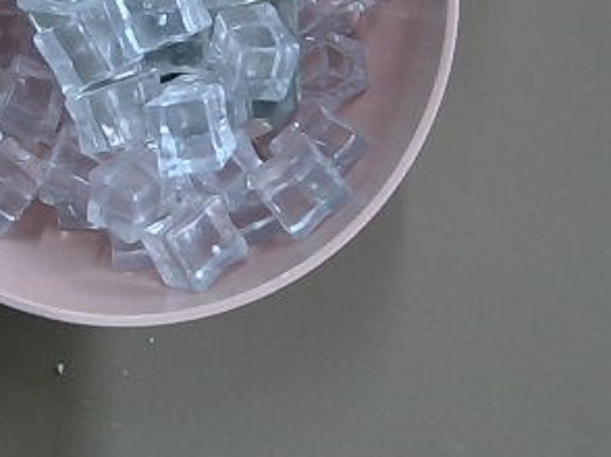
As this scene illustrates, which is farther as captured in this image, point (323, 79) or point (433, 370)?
point (433, 370)

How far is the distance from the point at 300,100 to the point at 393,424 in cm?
14.1

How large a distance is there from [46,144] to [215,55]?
7.1 centimetres

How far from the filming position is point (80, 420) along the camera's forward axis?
0.379 meters

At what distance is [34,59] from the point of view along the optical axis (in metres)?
0.319

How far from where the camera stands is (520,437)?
39.6 cm

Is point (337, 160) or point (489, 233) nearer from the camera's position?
point (337, 160)

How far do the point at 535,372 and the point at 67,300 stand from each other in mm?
194

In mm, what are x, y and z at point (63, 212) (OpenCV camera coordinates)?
(-85, -5, 331)

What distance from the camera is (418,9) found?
0.311m

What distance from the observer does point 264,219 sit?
1.024ft

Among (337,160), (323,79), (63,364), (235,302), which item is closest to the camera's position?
(235,302)

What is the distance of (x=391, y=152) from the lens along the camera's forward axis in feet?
0.991

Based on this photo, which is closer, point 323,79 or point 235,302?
point 235,302

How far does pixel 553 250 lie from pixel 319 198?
0.126 metres

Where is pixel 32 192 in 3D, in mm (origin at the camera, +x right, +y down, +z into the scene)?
(-92, -12, 319)

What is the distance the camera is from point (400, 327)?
0.390m

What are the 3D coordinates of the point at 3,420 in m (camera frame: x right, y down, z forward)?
(-0.119, 0.076, 0.376)

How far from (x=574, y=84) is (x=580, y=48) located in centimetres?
1.4

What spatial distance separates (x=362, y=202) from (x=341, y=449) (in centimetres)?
13.3

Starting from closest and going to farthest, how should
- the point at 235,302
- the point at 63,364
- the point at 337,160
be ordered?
the point at 235,302 < the point at 337,160 < the point at 63,364

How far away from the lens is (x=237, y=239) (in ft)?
1.008

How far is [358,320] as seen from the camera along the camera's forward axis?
1.272ft
